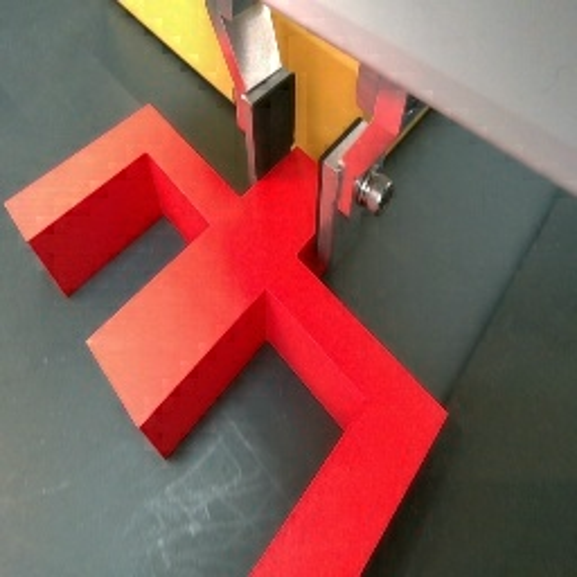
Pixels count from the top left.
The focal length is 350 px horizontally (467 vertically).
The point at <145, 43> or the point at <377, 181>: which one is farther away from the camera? The point at <145, 43> is the more distant one.
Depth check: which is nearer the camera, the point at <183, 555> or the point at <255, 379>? That's the point at <183, 555>.
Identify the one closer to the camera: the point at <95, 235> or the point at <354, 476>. The point at <354, 476> is nearer.
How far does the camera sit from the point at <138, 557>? Maybe 11.3 cm.
